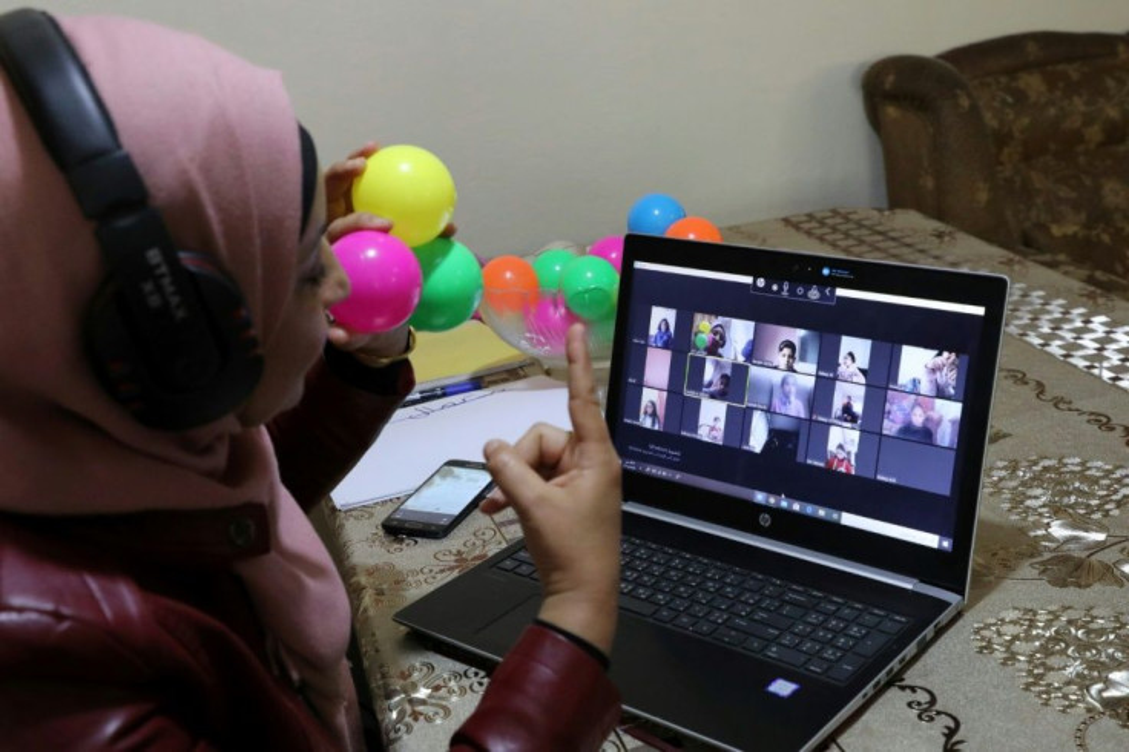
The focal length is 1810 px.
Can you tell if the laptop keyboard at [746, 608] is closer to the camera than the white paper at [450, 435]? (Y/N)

Y

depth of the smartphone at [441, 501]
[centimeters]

173.5 centimeters

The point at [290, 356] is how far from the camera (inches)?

52.4 inches

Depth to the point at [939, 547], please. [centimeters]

152.8 centimeters

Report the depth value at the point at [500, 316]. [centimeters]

194.8 centimeters

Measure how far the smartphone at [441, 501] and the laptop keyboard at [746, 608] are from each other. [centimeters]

35.6 centimeters

